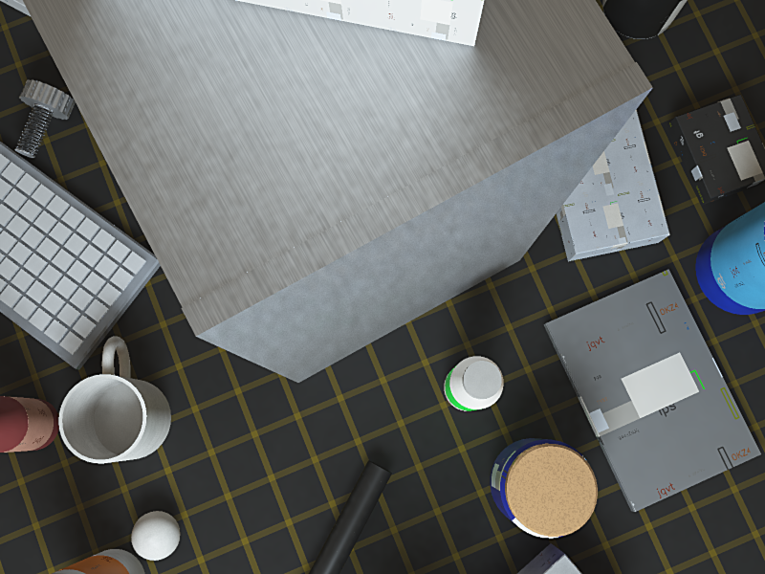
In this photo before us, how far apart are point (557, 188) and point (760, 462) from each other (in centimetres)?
41.9

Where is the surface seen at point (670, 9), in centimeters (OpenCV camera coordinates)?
(27.1, -26.1, 80.6)

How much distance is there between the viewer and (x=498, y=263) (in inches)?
30.05

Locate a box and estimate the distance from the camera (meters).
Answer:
[719, 148], 0.822 meters

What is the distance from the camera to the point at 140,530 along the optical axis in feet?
2.49

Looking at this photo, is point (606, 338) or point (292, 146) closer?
point (292, 146)

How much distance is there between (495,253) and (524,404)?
0.20 meters

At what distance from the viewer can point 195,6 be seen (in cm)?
41.8

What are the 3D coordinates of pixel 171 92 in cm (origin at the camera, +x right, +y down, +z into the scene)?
(-10.1, -9.3, 41.1)

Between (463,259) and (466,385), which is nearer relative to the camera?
(463,259)

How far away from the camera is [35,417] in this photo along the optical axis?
0.76 m

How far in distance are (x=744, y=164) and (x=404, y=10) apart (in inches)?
21.41

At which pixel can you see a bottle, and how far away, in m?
(473, 384), 0.676 m

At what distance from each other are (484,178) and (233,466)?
1.630ft

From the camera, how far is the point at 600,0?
2.876 ft

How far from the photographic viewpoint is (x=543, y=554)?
0.78m

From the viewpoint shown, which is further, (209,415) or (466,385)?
(209,415)

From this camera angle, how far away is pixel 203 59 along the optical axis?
0.41 meters

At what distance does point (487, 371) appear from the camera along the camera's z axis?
67.7cm
